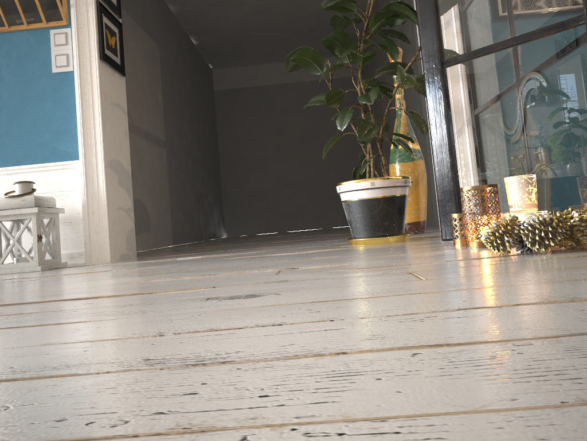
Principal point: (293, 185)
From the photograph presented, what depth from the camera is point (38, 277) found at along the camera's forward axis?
2.06 meters

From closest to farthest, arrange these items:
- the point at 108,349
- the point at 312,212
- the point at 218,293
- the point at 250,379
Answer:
the point at 250,379 → the point at 108,349 → the point at 218,293 → the point at 312,212

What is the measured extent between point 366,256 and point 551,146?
683mm

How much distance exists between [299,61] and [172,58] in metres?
4.34

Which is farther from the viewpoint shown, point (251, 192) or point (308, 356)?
point (251, 192)

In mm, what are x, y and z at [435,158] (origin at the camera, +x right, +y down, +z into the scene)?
(530, -103, 1896)

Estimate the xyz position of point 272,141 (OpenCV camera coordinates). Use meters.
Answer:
(-0.38, -0.78, 8.97)

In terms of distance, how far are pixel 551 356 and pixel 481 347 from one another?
0.20 feet

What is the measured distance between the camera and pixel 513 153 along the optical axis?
1.69 meters

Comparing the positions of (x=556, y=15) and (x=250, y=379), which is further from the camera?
(x=556, y=15)

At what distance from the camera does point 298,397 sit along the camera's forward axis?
36cm

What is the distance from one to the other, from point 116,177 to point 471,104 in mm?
2121

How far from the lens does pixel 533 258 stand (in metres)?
1.12

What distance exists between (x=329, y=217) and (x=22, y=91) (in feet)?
20.8

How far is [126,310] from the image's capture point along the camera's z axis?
872mm

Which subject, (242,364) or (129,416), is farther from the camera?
(242,364)

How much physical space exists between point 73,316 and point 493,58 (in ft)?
5.00

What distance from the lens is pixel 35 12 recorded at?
3.00 meters

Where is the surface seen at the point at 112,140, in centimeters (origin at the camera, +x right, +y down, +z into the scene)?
(-109, -27, 305)

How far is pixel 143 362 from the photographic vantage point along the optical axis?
0.50m

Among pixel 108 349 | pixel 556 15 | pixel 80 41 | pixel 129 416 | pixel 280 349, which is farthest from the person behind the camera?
pixel 80 41

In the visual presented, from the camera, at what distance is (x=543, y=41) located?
162 cm

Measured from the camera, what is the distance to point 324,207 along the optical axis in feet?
29.0
